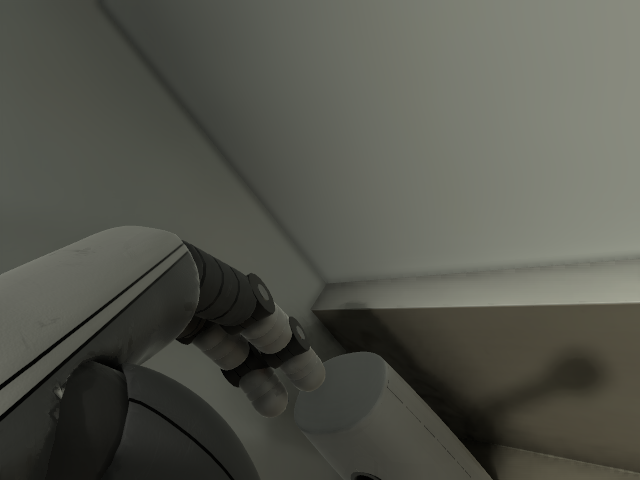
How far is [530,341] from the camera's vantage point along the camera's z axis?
0.968 feet

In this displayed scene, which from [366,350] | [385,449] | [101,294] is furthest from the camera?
[366,350]

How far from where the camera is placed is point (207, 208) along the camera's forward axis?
1.160 ft

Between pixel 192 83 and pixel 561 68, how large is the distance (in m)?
0.230

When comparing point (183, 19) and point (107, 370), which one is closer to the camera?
point (107, 370)

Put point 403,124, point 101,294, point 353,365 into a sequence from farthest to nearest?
point 353,365 → point 403,124 → point 101,294

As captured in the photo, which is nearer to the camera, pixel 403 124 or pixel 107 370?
pixel 107 370

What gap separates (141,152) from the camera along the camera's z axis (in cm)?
32.4

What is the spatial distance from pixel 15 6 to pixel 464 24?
0.258 m

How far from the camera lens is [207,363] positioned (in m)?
0.338

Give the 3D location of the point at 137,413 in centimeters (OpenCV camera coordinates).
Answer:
(-3.6, 3.4, 9.4)

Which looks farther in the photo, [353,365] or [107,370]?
[353,365]

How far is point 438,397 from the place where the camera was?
40.7 centimetres

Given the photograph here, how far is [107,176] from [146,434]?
0.250m

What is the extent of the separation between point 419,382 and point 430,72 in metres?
0.266

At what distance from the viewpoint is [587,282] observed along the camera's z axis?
26.0 centimetres

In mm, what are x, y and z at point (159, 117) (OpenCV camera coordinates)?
(-113, -86, 336)

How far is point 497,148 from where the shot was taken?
0.248m

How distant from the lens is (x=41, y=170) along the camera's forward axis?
0.921 feet

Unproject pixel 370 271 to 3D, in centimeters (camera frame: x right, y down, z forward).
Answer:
(4.0, 2.5, 38.1)

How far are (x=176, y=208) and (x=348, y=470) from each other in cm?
21.1

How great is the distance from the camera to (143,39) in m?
0.321

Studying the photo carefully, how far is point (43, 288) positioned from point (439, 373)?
331 mm
